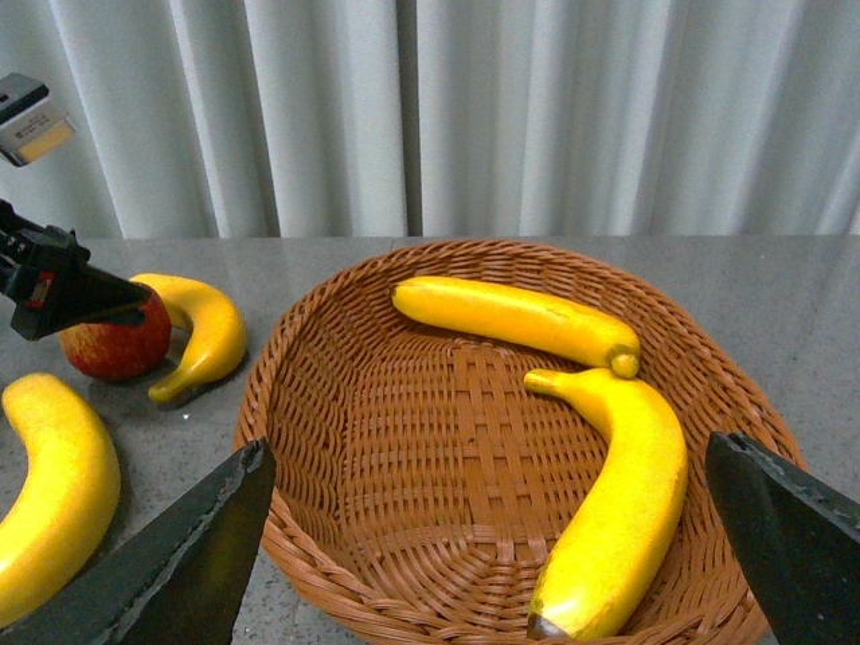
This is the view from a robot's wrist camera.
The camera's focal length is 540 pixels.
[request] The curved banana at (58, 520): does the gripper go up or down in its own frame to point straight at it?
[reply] Down
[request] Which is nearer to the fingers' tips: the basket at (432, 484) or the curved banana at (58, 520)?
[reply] The basket
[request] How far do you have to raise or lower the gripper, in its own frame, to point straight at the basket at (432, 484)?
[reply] 145 mm down
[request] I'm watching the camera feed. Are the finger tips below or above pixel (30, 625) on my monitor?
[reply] Above
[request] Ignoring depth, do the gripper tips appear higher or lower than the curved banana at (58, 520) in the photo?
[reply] Higher
